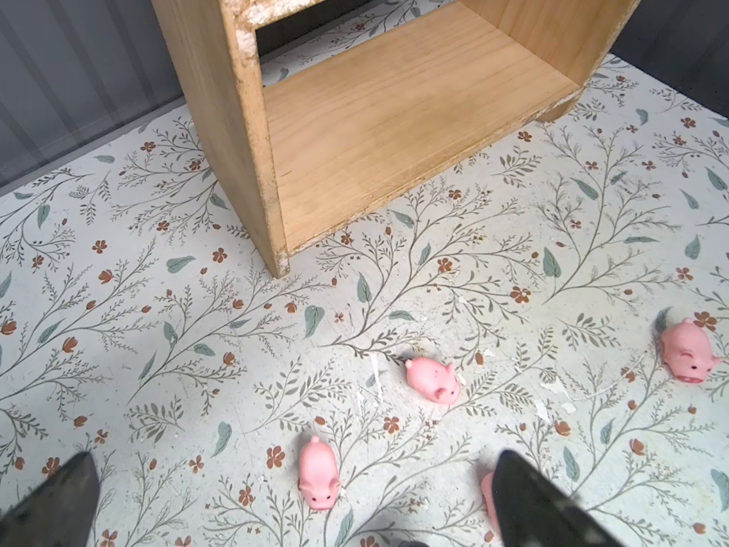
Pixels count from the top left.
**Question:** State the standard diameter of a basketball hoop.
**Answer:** About 46 cm (18 inches)

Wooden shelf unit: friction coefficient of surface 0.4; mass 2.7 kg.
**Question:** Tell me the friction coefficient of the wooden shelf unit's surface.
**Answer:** The wooden shelf unit's surface has a friction coefficient of 0.4.

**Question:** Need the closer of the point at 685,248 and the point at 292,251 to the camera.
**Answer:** The point at 292,251

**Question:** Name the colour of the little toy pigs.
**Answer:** Pink

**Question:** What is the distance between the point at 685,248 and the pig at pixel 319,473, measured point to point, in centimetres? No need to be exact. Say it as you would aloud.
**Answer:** Forty-three centimetres

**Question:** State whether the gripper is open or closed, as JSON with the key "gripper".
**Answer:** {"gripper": "open"}

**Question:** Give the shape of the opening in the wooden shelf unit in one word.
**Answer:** Rectangular

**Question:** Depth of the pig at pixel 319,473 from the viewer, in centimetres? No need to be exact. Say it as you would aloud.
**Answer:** Thirty-two centimetres

